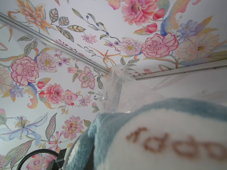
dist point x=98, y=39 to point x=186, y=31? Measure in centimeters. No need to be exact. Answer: Looks like 36 centimeters.
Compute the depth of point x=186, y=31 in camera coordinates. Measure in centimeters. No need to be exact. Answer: Looks like 34 centimeters.
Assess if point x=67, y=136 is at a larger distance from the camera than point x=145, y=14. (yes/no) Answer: Yes
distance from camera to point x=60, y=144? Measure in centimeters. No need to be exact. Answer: About 62 centimeters.
